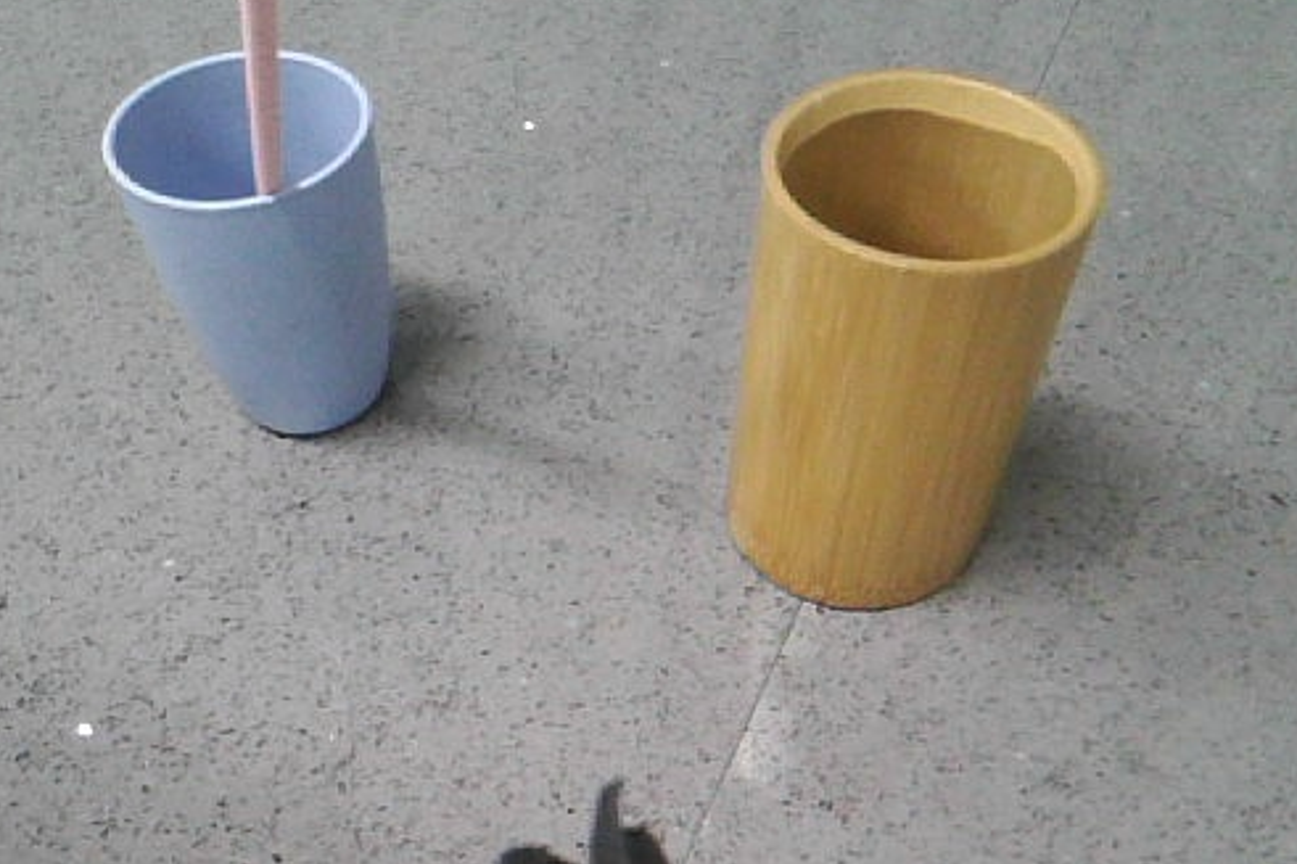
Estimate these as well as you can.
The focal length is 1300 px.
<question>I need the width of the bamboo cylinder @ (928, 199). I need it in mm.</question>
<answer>About 77 millimetres.</answer>
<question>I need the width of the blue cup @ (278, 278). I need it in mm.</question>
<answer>About 72 millimetres.</answer>
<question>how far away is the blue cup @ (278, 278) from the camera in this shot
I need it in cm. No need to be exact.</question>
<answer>About 38 centimetres.</answer>
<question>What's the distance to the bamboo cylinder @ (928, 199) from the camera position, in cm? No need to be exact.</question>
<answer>About 36 centimetres.</answer>
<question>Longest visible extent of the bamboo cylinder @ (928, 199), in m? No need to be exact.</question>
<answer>About 0.15 metres.</answer>
